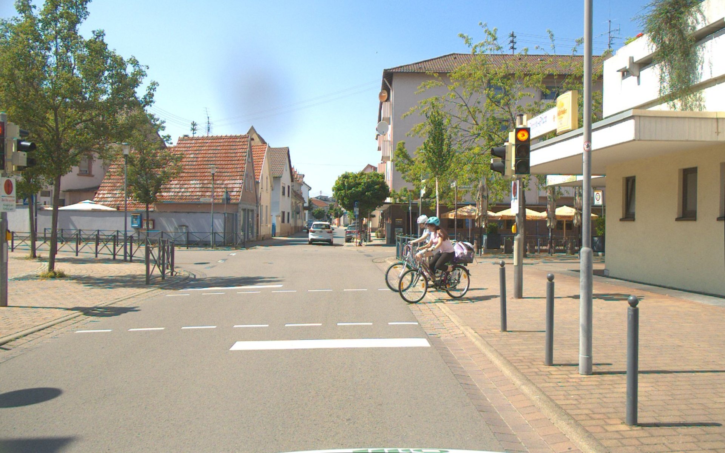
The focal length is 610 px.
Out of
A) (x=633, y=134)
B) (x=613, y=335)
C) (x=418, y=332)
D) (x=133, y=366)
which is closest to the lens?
(x=133, y=366)

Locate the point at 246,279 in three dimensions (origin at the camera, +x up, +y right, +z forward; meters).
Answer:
(-1.49, -3.36, 16.79)

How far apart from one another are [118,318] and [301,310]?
9.72 feet

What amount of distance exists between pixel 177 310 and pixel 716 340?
26.5ft

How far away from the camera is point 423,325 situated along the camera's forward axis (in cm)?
883

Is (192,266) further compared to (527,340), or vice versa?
(192,266)

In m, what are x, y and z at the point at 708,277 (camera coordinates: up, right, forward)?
(-0.99, 6.48, 11.62)

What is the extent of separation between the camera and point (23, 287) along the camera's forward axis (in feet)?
45.8

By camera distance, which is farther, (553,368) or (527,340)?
(527,340)

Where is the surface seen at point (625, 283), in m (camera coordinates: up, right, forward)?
(-1.24, 5.49, 13.02)

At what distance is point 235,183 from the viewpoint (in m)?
43.1

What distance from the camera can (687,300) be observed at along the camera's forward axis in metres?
10.2

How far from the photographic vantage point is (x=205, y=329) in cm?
866

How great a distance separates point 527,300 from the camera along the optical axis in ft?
35.1

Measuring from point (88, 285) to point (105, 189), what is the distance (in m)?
34.5

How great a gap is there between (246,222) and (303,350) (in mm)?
38639

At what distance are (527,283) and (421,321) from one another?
515 cm

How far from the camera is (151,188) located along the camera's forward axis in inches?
1495

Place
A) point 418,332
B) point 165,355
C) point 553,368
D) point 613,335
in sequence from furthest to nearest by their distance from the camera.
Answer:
point 418,332, point 613,335, point 165,355, point 553,368

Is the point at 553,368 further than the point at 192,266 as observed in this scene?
No

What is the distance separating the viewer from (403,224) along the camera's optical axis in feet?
148

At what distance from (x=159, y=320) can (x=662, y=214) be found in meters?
10.4

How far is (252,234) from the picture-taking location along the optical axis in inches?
1877
